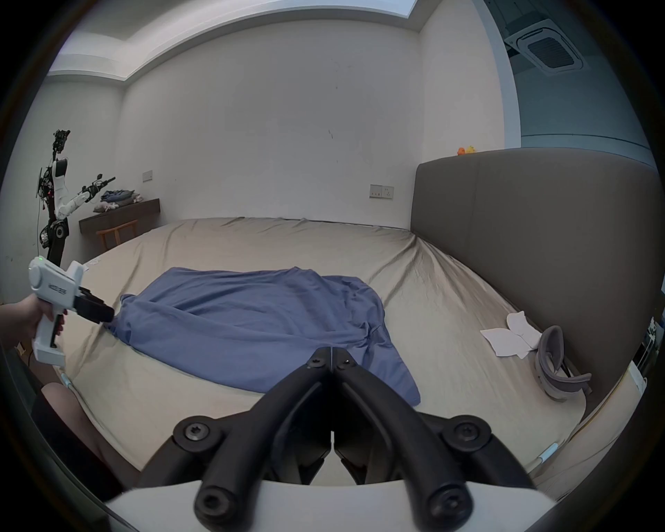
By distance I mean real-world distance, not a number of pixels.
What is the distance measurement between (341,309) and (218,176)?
1503 millimetres

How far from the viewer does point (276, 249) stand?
804 mm

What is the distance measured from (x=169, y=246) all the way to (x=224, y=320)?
75.3 centimetres

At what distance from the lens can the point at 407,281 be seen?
1.933 feet

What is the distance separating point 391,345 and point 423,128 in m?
1.535

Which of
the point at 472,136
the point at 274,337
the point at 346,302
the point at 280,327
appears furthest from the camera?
the point at 472,136

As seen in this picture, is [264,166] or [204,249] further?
[264,166]

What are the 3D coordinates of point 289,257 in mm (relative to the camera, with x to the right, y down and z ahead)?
(-161, -35, 729)

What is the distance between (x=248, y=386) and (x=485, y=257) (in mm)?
801

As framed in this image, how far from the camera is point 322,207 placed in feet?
4.592

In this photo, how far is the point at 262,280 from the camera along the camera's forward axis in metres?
0.548

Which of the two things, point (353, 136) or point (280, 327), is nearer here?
point (280, 327)

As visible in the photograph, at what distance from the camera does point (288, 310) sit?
420 mm

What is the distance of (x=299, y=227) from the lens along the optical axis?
1.207 m

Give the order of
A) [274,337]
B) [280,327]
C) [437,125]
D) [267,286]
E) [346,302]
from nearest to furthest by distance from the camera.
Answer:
[274,337] < [280,327] < [346,302] < [267,286] < [437,125]

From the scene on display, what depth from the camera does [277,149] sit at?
1226mm

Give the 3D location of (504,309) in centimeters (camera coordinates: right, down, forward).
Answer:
(50.7, 12.8, 42.7)

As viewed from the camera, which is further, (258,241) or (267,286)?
(258,241)

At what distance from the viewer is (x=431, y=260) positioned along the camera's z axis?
2.569 ft

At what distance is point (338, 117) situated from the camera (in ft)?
3.718

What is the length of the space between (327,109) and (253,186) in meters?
0.789

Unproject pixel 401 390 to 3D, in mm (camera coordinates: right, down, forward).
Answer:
(98, 176, 233)

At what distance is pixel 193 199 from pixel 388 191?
63.23 inches
